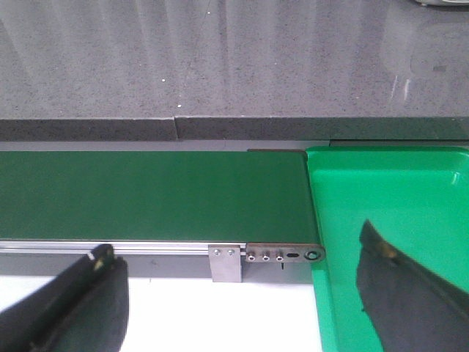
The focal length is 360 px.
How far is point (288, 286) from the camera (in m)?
0.410
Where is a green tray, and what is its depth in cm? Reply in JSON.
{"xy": [411, 191], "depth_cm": 51.3}
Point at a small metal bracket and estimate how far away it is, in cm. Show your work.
Position in the image: (223, 257)
Edge pixels: (209, 263), (240, 263)
Apparent span = 240 − 209 = 31 px
Real span ≈ 3.3 cm
Distance from the camera = focal length × real span / apparent span = 360 × 3.3 / 31 = 38.3 cm
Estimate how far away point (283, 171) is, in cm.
44.8
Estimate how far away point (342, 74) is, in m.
0.584
